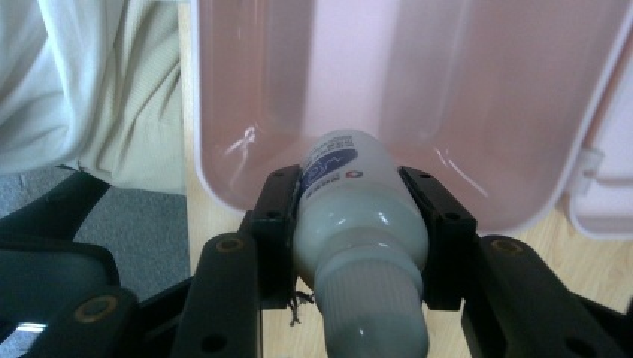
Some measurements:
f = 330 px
The nearer to the camera, of the point at 441,72 and the white bottle located at 362,246, is the white bottle located at 362,246.
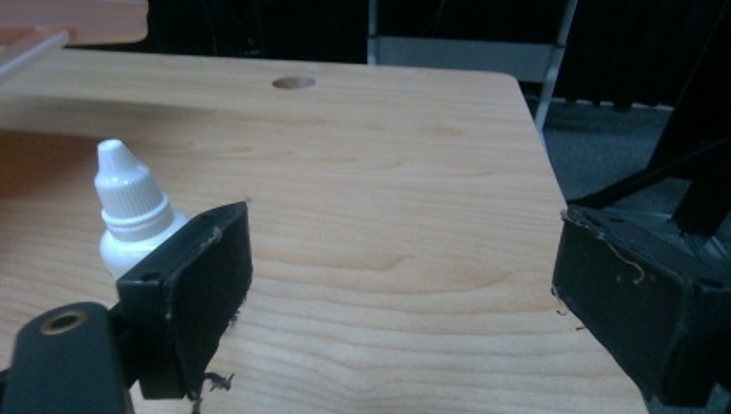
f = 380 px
The nearer to the camera, of the point at 476,292 and the bottle located at 130,216, is the bottle located at 130,216.
